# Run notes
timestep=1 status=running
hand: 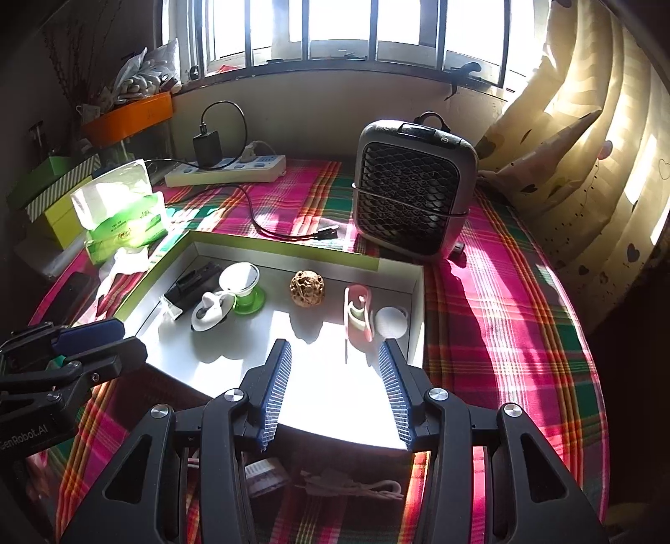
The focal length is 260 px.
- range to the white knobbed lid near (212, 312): 184 millimetres
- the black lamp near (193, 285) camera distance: 209 millimetres
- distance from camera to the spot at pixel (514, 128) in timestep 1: 325 millimetres
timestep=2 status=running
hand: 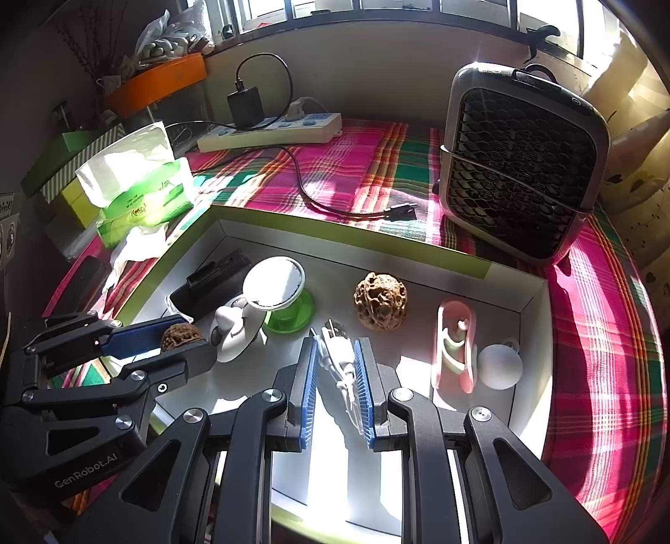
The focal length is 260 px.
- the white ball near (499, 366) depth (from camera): 100 millimetres
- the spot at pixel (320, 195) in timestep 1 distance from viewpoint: 368 millimetres
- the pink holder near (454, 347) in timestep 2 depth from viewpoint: 116 millimetres
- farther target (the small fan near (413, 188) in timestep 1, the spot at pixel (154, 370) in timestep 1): The small fan near (413, 188) in timestep 1
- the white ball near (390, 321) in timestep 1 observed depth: 184 millimetres
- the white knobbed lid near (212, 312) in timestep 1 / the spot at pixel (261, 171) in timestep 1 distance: 295 millimetres
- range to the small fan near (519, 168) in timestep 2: 115 millimetres
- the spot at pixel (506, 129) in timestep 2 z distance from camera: 106 millimetres
